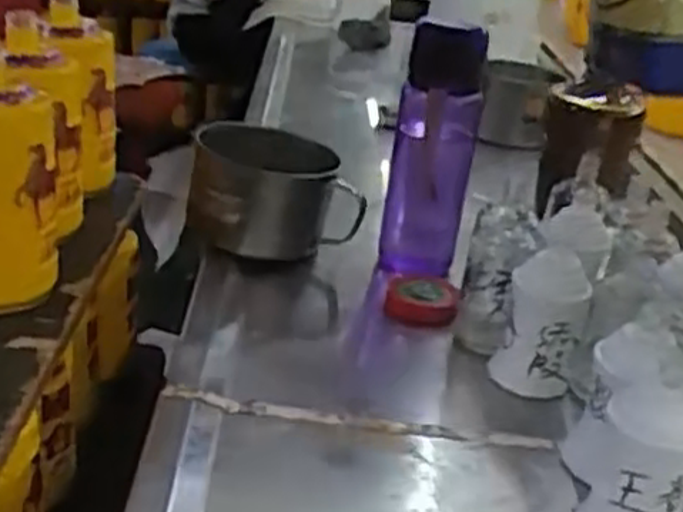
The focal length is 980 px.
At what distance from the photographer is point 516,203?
756 mm

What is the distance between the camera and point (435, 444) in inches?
25.70

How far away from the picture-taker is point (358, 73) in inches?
61.43

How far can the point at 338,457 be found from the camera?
616 mm

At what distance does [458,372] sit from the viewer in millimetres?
777

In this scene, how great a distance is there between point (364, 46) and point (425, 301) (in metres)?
0.82

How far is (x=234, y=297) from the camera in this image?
3.015 feet

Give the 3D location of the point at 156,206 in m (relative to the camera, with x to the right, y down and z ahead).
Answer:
(-0.381, -0.103, 1.983)

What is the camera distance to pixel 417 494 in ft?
1.94

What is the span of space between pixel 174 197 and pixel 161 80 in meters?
0.28

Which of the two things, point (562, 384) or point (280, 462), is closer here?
point (280, 462)

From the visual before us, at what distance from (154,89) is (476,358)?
1.47m

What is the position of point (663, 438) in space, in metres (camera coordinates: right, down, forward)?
(0.184, 0.105, 0.578)

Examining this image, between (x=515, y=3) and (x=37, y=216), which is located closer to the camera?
(x=37, y=216)

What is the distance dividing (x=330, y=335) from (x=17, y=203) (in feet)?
1.02

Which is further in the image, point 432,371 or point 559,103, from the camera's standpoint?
point 559,103

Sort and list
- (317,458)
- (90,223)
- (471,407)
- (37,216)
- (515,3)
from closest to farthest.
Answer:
(317,458), (37,216), (471,407), (90,223), (515,3)

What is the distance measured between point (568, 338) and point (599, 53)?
0.728ft

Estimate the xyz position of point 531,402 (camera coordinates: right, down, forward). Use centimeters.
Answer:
(13.6, 10.6, 71.8)

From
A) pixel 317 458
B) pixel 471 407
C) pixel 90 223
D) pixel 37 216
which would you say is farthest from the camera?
pixel 90 223

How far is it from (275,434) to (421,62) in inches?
15.15

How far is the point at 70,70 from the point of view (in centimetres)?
82.7

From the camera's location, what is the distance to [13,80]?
65.9 cm
